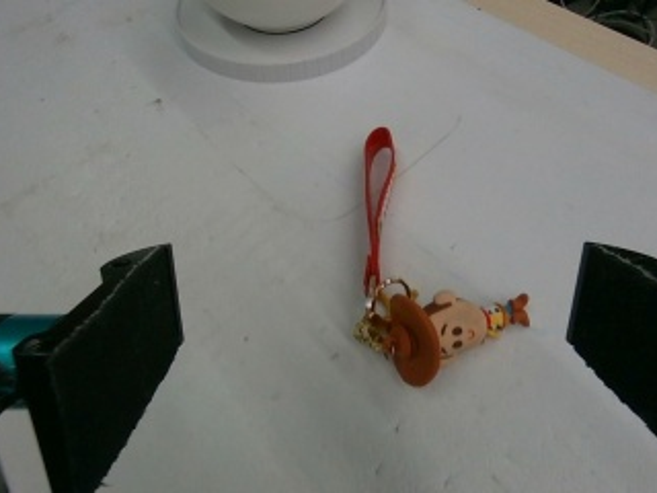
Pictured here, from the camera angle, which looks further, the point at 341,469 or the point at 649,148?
the point at 649,148

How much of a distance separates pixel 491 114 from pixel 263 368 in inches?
8.54

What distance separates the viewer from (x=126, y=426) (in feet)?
0.241

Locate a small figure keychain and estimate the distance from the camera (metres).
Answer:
[436,327], 0.190 metres

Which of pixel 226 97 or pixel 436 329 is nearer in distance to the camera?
pixel 436 329

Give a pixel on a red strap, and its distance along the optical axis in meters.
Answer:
[378, 200], 0.260 meters

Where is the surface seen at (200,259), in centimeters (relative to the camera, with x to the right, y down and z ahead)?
(-7.0, 0.7, 24.3)

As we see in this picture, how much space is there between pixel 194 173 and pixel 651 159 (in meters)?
0.279

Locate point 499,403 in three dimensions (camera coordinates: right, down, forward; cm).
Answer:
(7.6, 7.0, 19.9)

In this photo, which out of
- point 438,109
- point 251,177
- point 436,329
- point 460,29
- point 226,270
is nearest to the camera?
point 436,329

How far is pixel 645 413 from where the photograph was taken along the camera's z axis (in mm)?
78

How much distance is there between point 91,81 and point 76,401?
13.23 inches

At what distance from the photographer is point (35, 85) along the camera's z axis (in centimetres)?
33.1

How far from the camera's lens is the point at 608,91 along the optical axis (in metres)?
0.301

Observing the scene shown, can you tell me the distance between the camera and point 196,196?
0.266 m

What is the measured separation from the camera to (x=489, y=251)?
0.240 m

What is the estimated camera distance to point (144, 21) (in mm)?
368

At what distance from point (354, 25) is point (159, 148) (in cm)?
16.6

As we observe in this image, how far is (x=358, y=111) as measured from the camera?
0.299m
